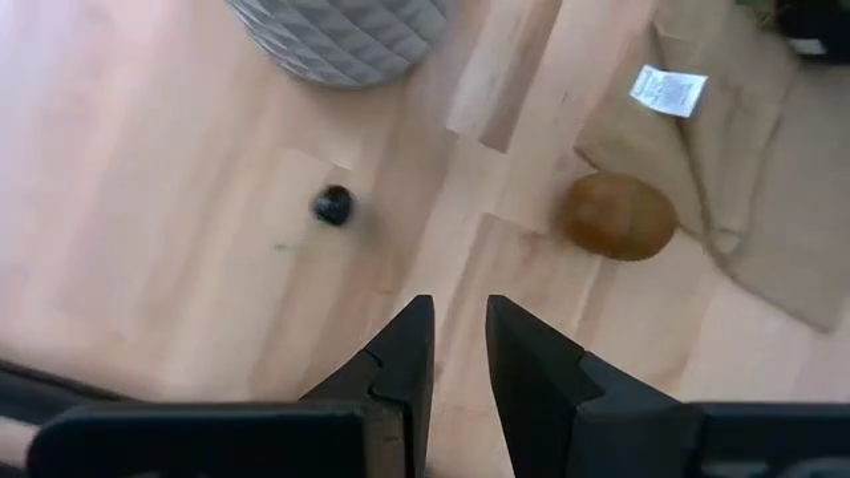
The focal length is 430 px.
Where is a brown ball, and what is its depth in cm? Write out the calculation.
Location: (615, 217)
Edge pixels: (568, 192), (668, 242)
Size in pixels = √((668 - 568)² + (242 - 192)²) = 112 px
Physical size ≈ 6.6 cm
Distance = focal length · physical size / size in pixels = 430 · 6.6 / 112 = 25.3 cm
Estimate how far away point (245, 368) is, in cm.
26.1
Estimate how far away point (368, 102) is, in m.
0.268
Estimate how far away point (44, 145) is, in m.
0.249
